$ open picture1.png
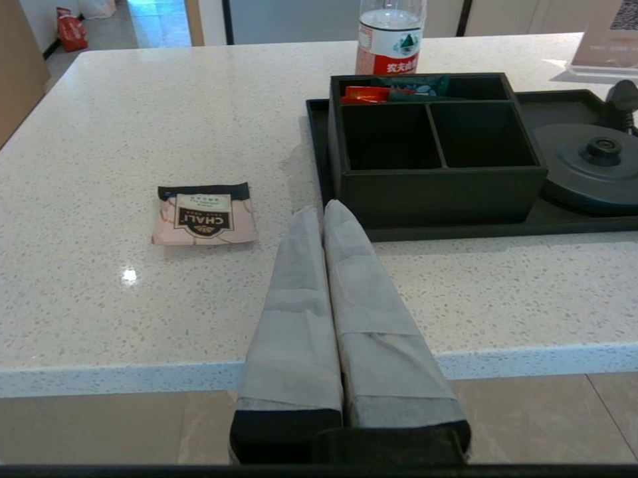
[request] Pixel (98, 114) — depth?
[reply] about 53.9 cm
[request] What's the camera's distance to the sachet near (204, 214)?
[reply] about 39.1 cm
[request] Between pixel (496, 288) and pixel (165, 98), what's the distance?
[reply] about 47.1 cm
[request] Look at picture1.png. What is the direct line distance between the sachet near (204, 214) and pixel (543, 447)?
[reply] about 110.7 cm
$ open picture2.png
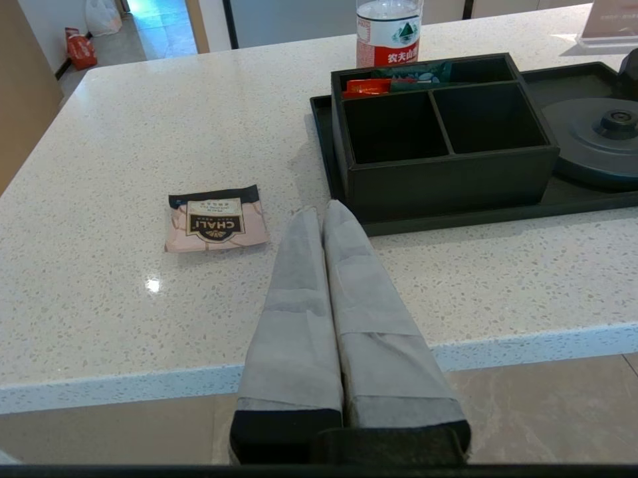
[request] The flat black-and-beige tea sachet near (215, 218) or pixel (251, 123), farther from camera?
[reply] pixel (251, 123)
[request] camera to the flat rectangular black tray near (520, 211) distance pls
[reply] about 37.6 cm
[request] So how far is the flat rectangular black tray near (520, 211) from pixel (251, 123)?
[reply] about 32.1 cm
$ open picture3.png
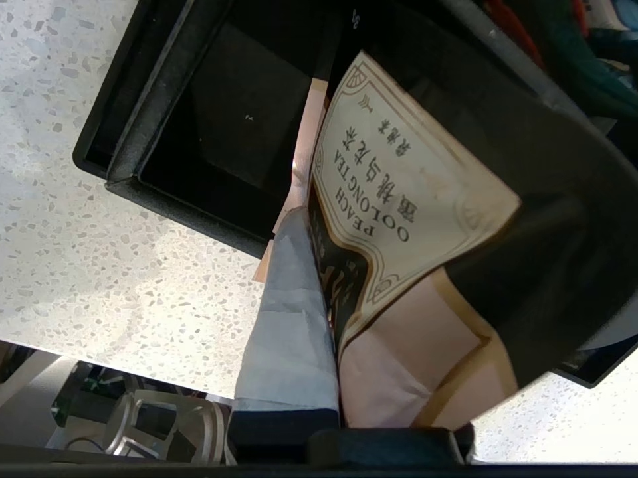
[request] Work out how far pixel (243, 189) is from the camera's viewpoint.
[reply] about 17.7 cm
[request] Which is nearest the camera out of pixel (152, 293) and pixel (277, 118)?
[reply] pixel (277, 118)
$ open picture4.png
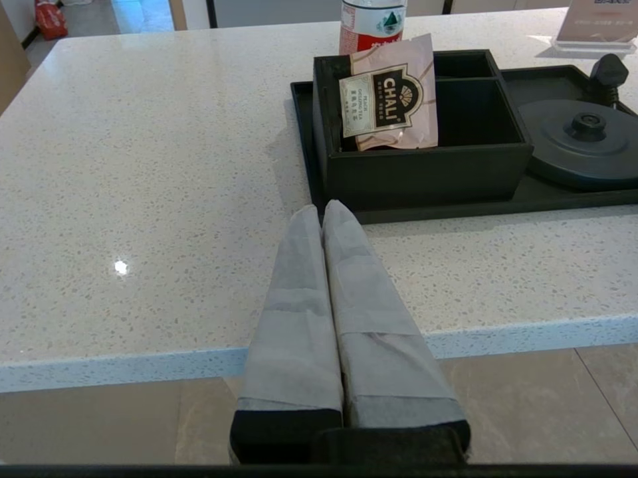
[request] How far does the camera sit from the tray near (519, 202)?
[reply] about 38.8 cm
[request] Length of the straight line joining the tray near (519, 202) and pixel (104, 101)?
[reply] about 48.3 cm
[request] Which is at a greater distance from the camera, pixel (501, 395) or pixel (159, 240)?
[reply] pixel (501, 395)
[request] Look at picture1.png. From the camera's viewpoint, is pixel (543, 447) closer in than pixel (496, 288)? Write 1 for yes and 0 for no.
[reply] 0
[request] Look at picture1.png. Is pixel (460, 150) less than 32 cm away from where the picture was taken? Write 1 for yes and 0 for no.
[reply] 0
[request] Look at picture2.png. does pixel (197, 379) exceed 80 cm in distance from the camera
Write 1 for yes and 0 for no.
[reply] 0
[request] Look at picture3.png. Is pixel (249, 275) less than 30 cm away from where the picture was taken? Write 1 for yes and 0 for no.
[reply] 1
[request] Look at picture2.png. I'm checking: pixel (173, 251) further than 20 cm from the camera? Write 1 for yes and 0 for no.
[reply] 1
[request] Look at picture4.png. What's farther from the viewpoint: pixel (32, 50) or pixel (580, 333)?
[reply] pixel (32, 50)
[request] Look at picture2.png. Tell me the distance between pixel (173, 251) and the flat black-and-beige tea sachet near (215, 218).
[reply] about 5.3 cm
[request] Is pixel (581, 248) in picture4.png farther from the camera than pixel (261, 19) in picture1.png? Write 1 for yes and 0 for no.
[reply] 0
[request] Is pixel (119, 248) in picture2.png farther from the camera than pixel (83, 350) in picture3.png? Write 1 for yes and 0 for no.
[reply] 1
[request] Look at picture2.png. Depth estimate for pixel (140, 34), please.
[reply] about 345.4 cm
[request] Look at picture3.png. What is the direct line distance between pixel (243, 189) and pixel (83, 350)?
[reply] about 11.9 cm
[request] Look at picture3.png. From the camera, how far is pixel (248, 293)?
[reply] about 22.0 cm
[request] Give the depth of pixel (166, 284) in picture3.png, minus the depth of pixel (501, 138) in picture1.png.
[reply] -20.7 cm
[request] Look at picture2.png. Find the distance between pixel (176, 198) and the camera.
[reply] about 41.7 cm
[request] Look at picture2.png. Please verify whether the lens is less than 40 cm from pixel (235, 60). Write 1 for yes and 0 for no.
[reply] 0
